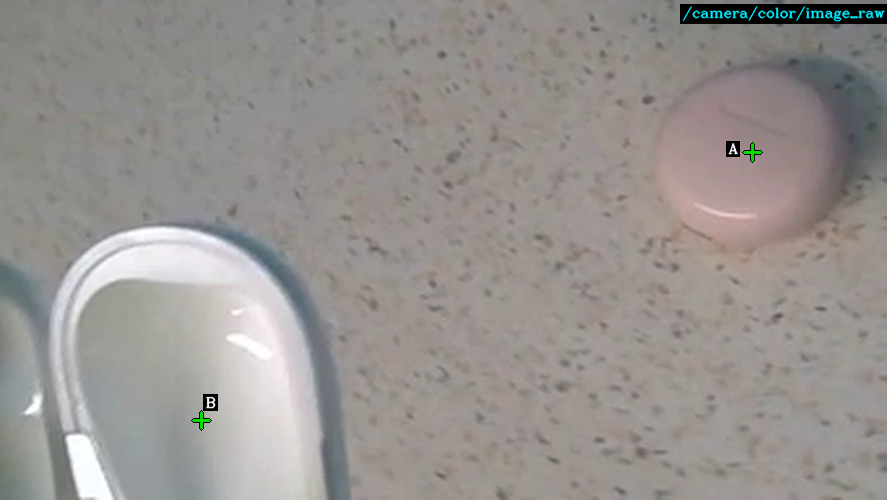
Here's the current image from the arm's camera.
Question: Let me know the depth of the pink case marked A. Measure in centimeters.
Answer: ~26.3 centimetres

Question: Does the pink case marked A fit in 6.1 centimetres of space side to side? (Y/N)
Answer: Y

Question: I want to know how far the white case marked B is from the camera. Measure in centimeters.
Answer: ~8.5 centimetres

